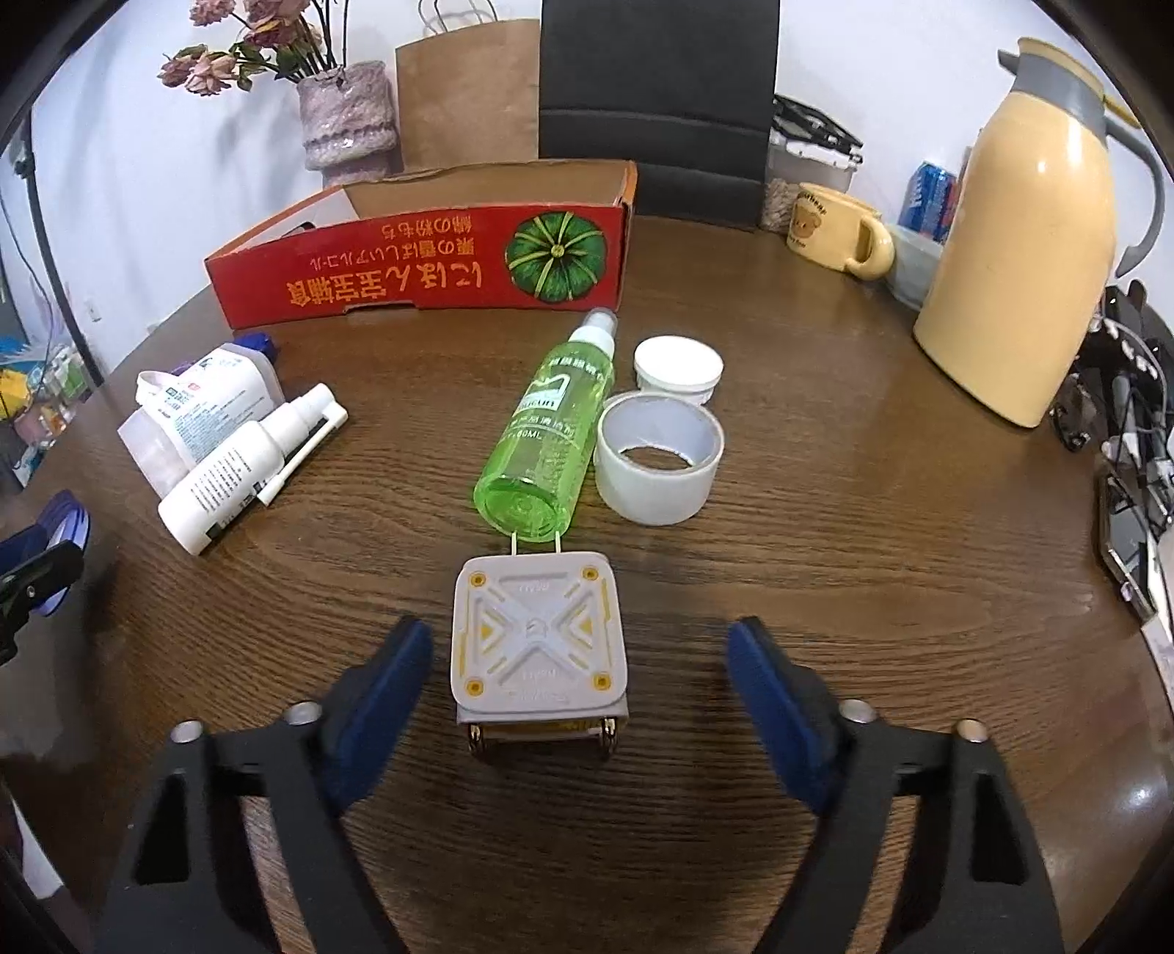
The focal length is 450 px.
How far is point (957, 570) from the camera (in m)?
0.141
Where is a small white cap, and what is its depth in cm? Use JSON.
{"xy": [677, 368], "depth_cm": 19.2}
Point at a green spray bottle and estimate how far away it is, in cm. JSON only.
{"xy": [544, 434], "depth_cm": 14.0}
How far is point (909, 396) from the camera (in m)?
0.220
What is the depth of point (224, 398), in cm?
15.2
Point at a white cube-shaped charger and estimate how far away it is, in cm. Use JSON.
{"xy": [540, 643], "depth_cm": 9.5}
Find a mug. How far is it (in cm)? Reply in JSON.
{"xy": [837, 228], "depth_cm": 32.9}
